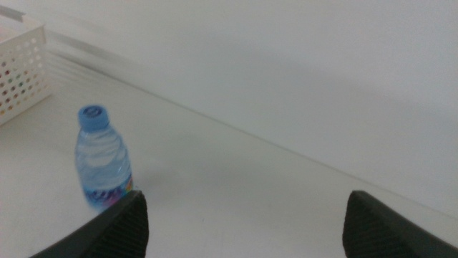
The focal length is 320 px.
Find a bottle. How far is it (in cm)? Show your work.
Location: (102, 162)
Endpoints: (75, 162), (127, 149)
Size in the image = √((127 − 75)² + (162 − 149)²) = 54 px
Actual size ≈ 6.2 cm
Depth = focal length × actual size ÷ size in the image = 320 × 6.2 ÷ 54 = 36.7 cm
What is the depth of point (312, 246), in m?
0.47
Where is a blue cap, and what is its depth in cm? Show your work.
Location: (93, 115)
Endpoints: (79, 121), (106, 114)
Size in the image = √((106 − 79)² + (121 − 114)²) = 28 px
Actual size ≈ 2.9 cm
Depth = focal length × actual size ÷ size in the image = 320 × 2.9 ÷ 28 = 33.1 cm
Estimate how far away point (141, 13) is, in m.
0.58
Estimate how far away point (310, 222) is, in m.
0.50
